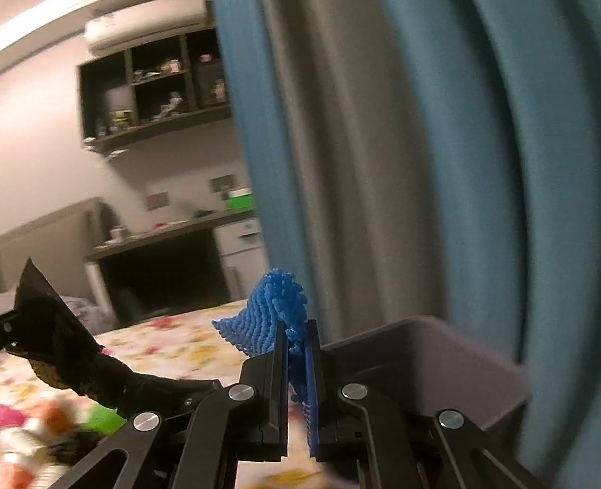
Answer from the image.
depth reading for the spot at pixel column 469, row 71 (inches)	9
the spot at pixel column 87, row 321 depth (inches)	49
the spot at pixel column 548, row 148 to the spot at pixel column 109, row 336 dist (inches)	35
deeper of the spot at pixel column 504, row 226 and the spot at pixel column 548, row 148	spot at pixel column 504, row 226
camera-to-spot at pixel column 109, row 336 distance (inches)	26
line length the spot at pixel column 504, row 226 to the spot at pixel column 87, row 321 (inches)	64
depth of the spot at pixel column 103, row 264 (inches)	55
